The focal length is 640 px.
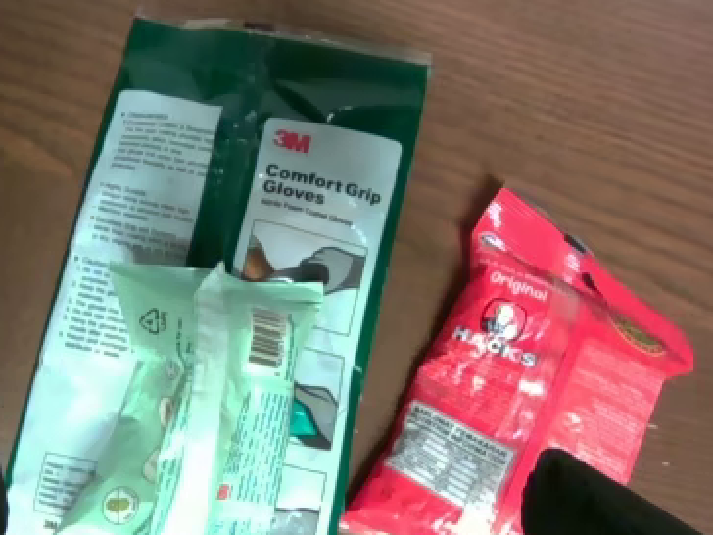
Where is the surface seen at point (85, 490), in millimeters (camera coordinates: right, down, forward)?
(-99, 82, 221)

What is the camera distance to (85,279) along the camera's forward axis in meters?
0.251

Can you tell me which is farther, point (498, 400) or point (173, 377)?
point (498, 400)

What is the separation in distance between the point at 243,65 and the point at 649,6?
235mm

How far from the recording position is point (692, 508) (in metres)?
0.324

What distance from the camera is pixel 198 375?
216 millimetres

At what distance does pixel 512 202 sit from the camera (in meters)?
0.302

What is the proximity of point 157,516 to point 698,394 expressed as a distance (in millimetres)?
265

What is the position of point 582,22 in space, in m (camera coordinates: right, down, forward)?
(0.119, -0.131, 0.359)

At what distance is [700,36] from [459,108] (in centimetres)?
15.3

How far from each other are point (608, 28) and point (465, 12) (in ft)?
0.267

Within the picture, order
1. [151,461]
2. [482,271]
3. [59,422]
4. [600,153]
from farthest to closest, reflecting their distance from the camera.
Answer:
[600,153] > [482,271] > [59,422] > [151,461]

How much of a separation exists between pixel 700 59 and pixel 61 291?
354mm

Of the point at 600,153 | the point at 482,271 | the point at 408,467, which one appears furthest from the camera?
the point at 600,153

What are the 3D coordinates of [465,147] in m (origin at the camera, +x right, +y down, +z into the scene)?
(0.052, -0.059, 0.325)

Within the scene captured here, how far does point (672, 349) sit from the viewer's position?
0.305 meters

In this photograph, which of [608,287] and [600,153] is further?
[600,153]

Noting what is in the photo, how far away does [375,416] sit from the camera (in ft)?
0.946

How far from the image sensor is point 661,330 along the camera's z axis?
1.034 ft

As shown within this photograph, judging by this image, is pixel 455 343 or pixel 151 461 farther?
pixel 455 343

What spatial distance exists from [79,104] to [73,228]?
0.060m

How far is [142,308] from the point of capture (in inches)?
8.80

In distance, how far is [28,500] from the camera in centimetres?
23.0
